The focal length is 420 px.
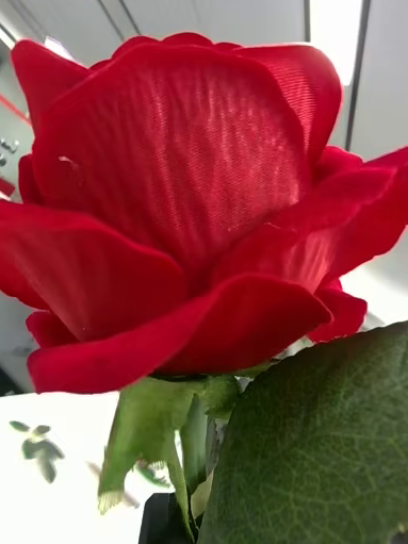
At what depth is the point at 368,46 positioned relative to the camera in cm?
250.3

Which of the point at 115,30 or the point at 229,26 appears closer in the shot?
the point at 229,26

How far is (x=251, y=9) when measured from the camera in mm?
2797

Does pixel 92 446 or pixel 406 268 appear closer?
pixel 92 446

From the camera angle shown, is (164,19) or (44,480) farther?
(164,19)

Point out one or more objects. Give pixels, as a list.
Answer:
- raised rose [192,213]

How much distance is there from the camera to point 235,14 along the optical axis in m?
2.920

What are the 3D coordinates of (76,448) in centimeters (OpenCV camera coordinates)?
(-25.2, 34.9, 79.8)

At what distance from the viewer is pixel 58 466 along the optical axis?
0.708m

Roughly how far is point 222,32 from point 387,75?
4.153 feet

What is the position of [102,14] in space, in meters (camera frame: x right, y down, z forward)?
(-0.918, -2.334, 3.888)

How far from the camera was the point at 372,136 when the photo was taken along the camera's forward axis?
3222 mm

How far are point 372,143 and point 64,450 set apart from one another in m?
3.254

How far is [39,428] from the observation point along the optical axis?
30.65 inches

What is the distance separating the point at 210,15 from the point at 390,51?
1331 millimetres

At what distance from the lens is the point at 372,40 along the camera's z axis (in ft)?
8.053

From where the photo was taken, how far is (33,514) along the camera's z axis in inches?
22.36

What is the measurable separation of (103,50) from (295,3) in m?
2.649
